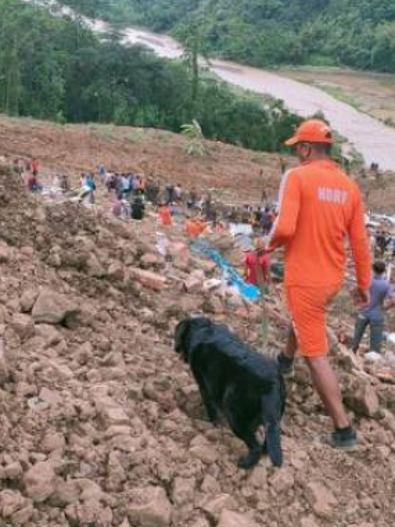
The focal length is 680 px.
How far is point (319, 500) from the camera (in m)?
2.67
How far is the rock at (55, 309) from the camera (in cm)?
319.9
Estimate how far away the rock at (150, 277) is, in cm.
401.6
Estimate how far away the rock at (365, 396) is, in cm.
336.2
